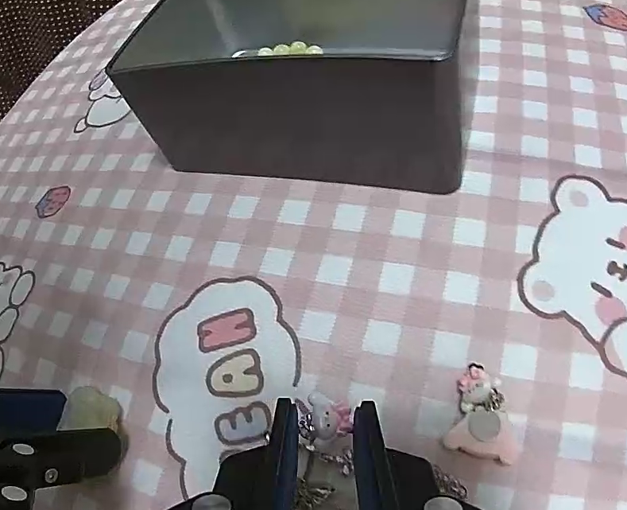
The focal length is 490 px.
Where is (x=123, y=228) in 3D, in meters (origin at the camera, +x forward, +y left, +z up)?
(0.228, 0.093, 0.014)

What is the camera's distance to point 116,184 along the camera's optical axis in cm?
24.6

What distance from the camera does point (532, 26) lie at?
0.769 feet

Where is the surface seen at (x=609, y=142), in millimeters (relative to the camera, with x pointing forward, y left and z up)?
(185, -130, 52)

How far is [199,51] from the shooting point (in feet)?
0.801

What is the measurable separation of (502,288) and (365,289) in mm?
50

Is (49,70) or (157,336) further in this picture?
(49,70)

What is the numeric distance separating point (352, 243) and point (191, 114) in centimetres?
8.5

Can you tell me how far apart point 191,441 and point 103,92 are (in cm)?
24.5

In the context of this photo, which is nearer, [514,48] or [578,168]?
[578,168]

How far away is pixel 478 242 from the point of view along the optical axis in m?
0.177

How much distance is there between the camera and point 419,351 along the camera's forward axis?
0.531ft

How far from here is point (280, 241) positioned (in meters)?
0.200

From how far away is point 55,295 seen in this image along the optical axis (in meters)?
0.218

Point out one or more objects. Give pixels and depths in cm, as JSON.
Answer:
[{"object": "dark tin box", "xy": [316, 110], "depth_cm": 17.1}]

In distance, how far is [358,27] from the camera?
0.778 feet

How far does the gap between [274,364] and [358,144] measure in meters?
0.087

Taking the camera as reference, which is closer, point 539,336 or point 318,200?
point 539,336
